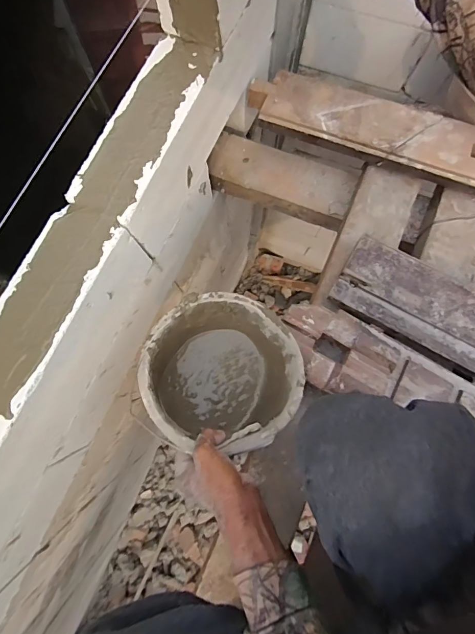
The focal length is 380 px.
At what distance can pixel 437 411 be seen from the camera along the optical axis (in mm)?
366

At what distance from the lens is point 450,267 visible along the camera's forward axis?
758 mm

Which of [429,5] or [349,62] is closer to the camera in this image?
[429,5]

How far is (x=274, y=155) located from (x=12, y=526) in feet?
2.715

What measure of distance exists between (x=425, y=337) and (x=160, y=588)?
2395 mm

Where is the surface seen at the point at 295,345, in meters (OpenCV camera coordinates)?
(0.090, 0.036, 0.642)

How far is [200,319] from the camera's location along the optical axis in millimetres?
661

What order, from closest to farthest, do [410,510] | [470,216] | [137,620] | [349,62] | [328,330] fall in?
[410,510] < [137,620] < [328,330] < [470,216] < [349,62]

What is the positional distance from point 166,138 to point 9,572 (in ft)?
2.519

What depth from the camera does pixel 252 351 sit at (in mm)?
686

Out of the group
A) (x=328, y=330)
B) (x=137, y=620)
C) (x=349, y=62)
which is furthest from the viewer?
(x=349, y=62)

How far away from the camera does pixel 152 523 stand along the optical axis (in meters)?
2.472

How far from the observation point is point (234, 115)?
841 millimetres

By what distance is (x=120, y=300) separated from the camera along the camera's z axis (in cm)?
62.1

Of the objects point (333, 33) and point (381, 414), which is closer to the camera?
point (381, 414)

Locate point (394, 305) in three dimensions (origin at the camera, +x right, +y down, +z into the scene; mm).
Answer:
(263, -29, 674)

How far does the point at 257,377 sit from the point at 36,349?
355mm

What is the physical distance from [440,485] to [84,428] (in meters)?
0.630

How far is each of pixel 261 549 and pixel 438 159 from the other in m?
0.696

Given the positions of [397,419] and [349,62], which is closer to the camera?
[397,419]

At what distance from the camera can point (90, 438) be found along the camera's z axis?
0.833 metres

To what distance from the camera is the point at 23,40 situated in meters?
1.111

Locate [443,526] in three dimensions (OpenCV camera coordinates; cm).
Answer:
(14.1, 13.9, 31.0)
